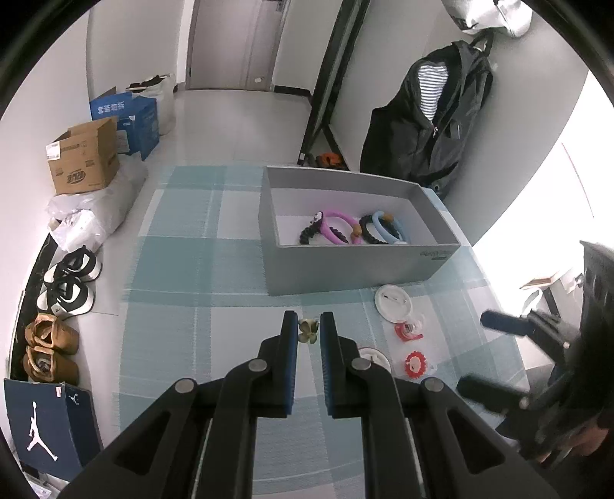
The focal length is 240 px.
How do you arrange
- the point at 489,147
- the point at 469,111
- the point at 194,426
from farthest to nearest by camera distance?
the point at 489,147, the point at 469,111, the point at 194,426

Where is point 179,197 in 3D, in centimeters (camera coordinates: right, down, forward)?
(-14.2, -7.2, 23.1)

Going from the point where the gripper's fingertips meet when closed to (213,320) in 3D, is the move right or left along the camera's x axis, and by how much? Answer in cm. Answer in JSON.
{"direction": "left", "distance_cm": 7.1}

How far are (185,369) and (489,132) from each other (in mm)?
611

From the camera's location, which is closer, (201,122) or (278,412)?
(278,412)

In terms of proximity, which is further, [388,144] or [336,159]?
[336,159]

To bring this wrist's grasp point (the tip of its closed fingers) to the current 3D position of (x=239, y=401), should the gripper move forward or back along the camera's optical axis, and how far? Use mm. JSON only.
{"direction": "back", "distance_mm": 72}

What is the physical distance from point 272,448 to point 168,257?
17.6cm

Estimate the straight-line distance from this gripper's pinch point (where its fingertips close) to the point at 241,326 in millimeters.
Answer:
65

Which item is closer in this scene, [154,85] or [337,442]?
[337,442]

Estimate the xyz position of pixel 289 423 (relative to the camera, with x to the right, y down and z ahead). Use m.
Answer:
(-0.012, 0.111, 0.134)

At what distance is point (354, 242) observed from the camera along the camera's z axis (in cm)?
24.1

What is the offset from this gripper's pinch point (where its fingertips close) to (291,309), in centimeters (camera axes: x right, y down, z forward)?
(-1.2, 0.4, 6.0)

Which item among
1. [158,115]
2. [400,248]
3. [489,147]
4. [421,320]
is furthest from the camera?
[158,115]

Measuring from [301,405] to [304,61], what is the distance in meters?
2.43

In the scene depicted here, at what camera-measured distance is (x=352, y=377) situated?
0.239 feet

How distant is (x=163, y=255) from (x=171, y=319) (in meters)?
0.06

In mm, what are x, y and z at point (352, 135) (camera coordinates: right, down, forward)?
(232, -636, 1054)

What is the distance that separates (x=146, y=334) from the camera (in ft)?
0.47

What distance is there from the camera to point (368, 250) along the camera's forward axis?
16.7cm

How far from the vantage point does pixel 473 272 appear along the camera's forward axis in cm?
27.3

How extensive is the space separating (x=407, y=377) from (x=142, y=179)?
1.07 m

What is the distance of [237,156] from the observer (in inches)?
40.46

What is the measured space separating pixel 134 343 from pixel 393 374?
20.8cm

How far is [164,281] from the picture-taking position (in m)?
0.17

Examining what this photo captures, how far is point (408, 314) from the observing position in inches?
8.18

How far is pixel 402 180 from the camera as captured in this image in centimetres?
24.1
